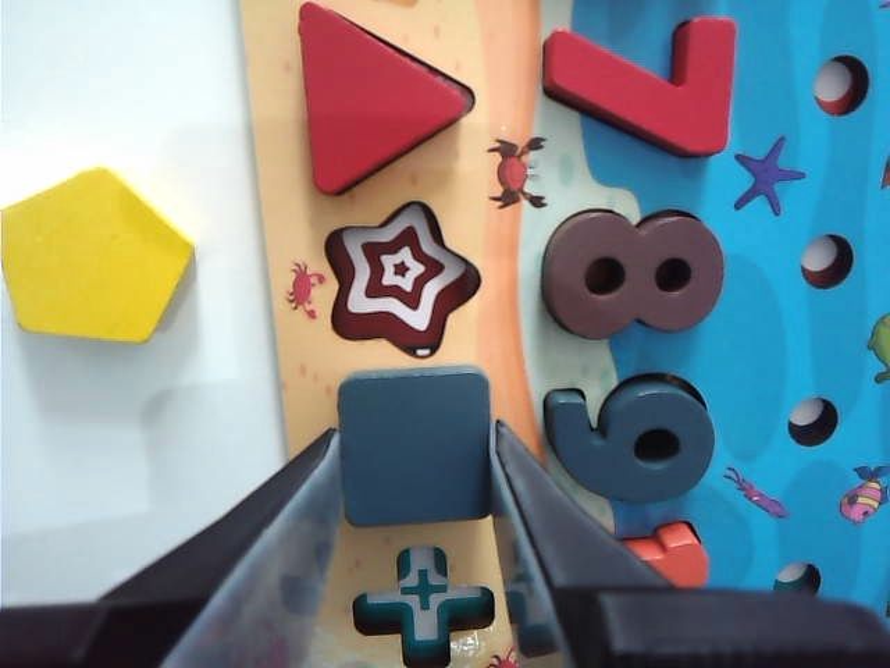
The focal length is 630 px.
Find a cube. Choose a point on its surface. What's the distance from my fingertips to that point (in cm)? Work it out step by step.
Where the fingertips would meet: at (415, 444), depth ≈ 13.7 cm
Cube: at (415, 443), depth ≈ 13.4 cm
Ahead = object depth − fingertip depth = 13.4 − 13.7 = -0.3 cm
Right of the fingertips ≈ 0.0 cm
Down from the fingertips ≈ -0.1 cm
Straight-line distance = √(ahead² + right² + down²) = √((-0.3)² + 0.0² + (-0.1)²) = 0.3 cm
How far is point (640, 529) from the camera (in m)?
0.16
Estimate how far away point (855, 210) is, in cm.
14.4
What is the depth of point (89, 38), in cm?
12.5
